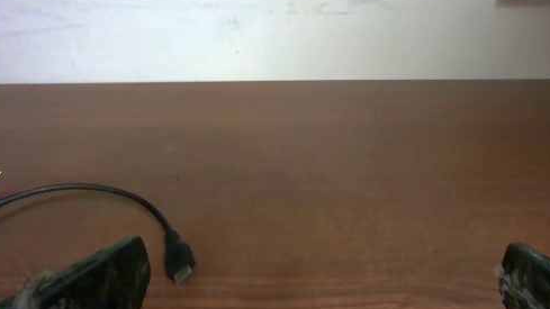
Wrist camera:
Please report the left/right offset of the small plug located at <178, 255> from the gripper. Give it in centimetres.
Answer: left 11.9 cm
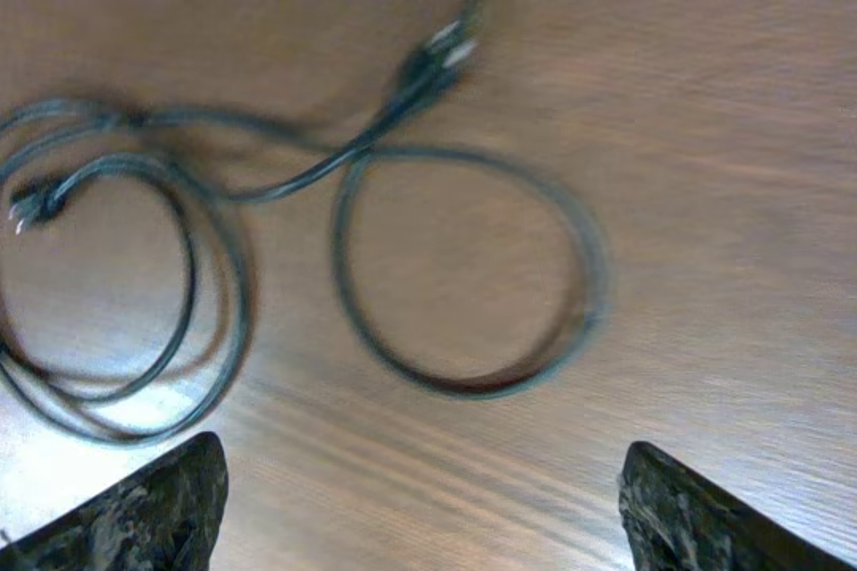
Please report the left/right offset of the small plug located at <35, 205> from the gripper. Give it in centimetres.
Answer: left 24.1 cm
